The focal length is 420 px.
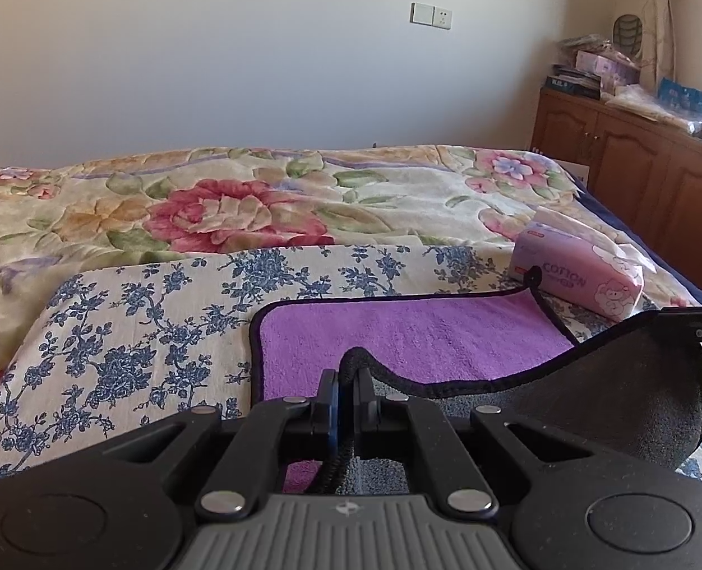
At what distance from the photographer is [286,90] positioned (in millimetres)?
1419

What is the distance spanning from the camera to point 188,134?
1413mm

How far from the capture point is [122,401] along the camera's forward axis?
25.0cm

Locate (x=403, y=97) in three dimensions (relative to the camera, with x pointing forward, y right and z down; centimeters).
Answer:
(153.2, 21.0, -74.1)

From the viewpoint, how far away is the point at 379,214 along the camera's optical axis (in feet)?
2.070

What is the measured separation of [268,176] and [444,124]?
1161 mm

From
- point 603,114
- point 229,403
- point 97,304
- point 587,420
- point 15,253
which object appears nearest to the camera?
point 587,420

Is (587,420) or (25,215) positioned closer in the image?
(587,420)

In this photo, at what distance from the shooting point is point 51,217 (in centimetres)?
52.1

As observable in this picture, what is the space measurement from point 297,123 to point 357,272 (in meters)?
1.236

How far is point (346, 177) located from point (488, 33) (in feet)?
4.066

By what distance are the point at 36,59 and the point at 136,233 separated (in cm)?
131.7

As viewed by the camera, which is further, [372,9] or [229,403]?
[372,9]

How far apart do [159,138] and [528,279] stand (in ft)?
4.720

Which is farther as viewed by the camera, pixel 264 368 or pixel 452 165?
pixel 452 165

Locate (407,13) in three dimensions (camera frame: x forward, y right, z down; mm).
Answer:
(1345, 219, -1040)

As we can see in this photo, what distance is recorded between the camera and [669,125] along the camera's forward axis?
1011mm

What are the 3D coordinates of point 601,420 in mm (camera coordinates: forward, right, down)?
(188, 135, 73)

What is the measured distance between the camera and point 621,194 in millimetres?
1257

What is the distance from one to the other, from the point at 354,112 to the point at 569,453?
1608mm

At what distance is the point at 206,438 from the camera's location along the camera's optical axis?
8.1 cm

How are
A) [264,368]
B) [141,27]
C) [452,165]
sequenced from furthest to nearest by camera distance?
[141,27] → [452,165] → [264,368]

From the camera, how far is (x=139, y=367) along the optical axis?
0.281 metres
